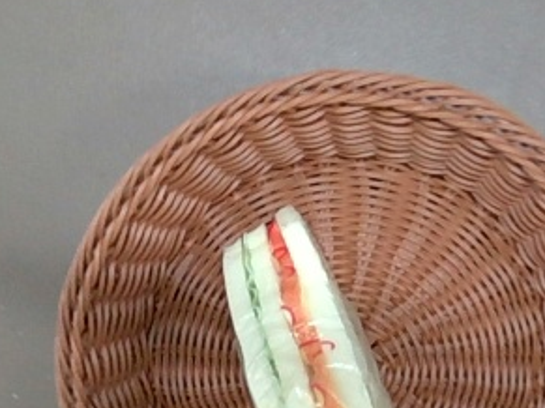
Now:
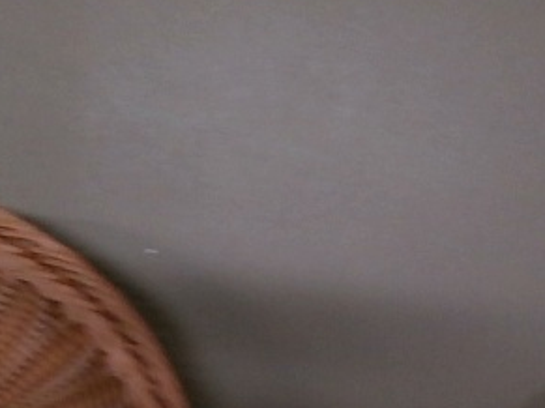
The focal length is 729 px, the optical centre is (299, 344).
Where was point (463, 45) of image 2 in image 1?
out of view
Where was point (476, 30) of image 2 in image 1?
out of view
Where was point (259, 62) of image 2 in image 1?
out of view
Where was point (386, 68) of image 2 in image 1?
out of view
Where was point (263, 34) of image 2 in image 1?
out of view
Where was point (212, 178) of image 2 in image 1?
out of view
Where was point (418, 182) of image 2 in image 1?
out of view
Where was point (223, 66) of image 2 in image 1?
out of view
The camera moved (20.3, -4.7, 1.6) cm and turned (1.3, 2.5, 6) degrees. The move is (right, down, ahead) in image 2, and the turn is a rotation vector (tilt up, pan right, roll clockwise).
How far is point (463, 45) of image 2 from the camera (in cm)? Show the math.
In image 1: out of view, so can't triangulate
Depth by eye ≈ 36.3 cm
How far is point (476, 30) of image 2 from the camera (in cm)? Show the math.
In image 1: out of view, so can't triangulate
Depth by eye ≈ 36.1 cm
